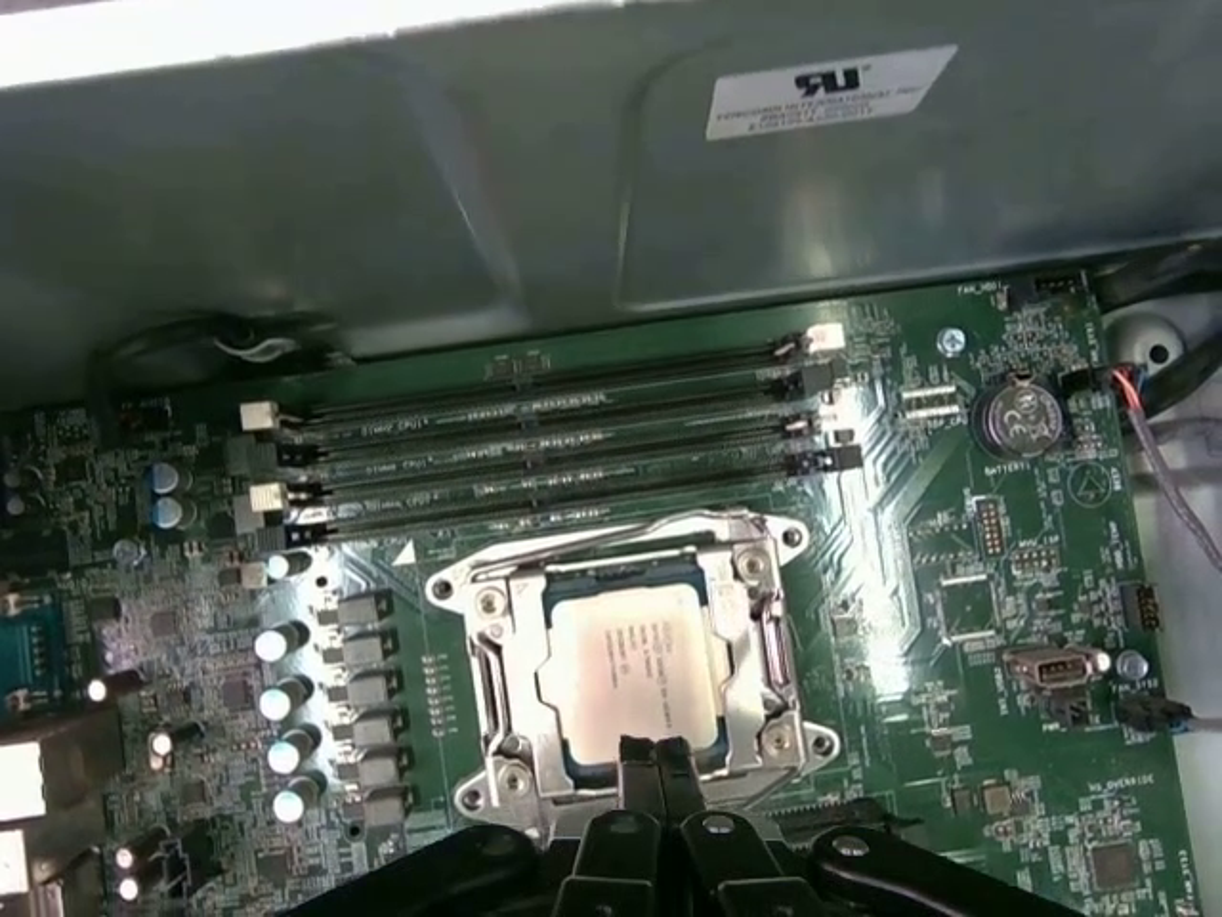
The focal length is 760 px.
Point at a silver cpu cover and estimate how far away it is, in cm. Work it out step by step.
Position in the image: (646, 631)
Edge pixels: (477, 697), (790, 648)
Apparent span = sqrt((790 - 477)^2 + (697 - 648)^2) = 317 px
Physical span: about 8.2 cm
Depth = focal length * physical span / apparent span = 760 * 8.2 / 317 = 19.7 cm
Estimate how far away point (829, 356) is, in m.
0.199
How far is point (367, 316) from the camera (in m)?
0.178
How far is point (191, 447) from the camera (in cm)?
20.2
